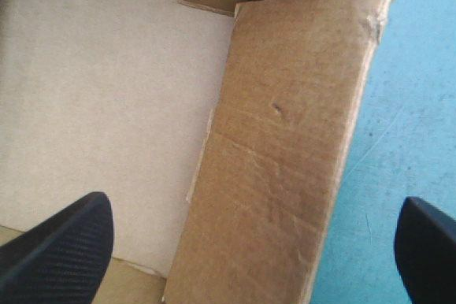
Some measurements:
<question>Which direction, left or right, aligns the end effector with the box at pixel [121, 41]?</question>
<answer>left</answer>
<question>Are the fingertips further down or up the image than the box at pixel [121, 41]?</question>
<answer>down</answer>
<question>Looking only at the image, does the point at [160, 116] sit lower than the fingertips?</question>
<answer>no</answer>
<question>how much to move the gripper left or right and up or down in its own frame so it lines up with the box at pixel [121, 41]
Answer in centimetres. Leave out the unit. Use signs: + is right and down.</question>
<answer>(-8.5, -3.1)</answer>
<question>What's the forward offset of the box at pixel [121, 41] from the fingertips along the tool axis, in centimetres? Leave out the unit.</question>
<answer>15.1</answer>
